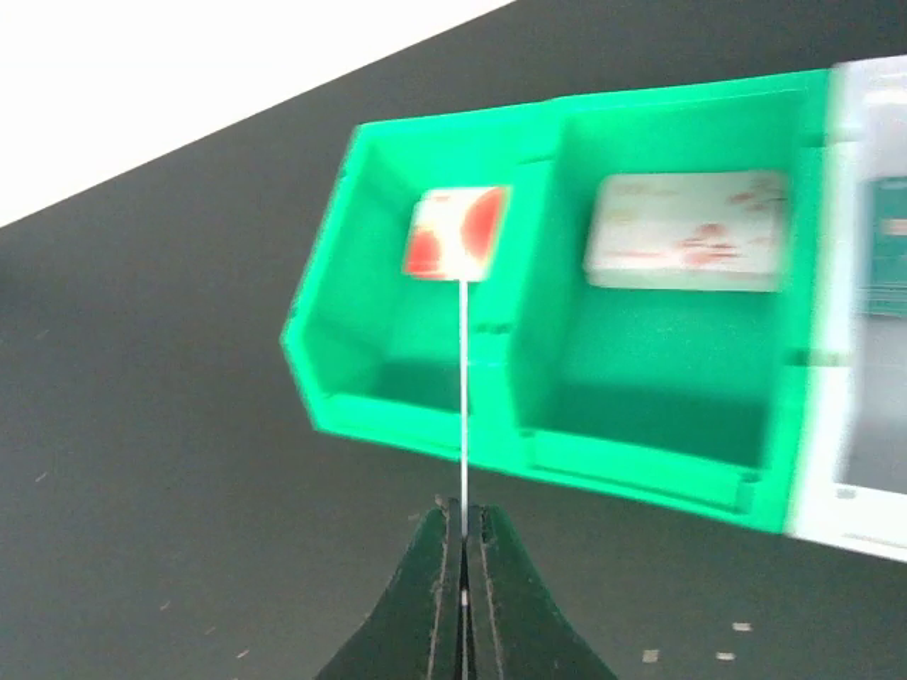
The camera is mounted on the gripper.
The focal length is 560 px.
<question>What forward advance puts the fingertips level with the teal credit card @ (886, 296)? Use centimeters. Just the number.</question>
<answer>15.6</answer>
<question>Looking at the gripper, is the teal credit card off to its left or its right?</question>
<answer>right</answer>
